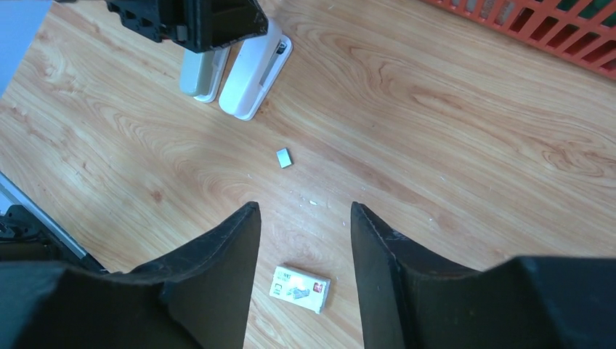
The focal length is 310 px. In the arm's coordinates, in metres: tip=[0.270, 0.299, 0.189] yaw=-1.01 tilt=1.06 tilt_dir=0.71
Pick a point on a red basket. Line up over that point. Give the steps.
Red basket: pixel (567, 27)
Spot straight below the gripper: (348, 217)
Gap right in the picture ≈ 0.181 m
Gap up in the picture ≈ 0.140 m
Picture right, in the arm's axes = (cos(yaw), sin(yaw)) = (cos(-1.01), sin(-1.01)) = (0.532, -0.847)
Picture up, in the arm's axes = (-sin(yaw), cos(yaw)) = (0.847, 0.532)
Move = gap right × picture right + gap up × picture up = 0.181 × (0.532, -0.847) + 0.140 × (0.847, 0.532) = (0.215, -0.079) m
Target = tip + move = (0.270, 0.299) + (0.215, -0.079) = (0.485, 0.220) m
Distance to move = √(0.215² + (-0.079)²) = 0.229 m
Lined up before moving (within 0.02 m)? 0.229 ≥ 0.02, so no
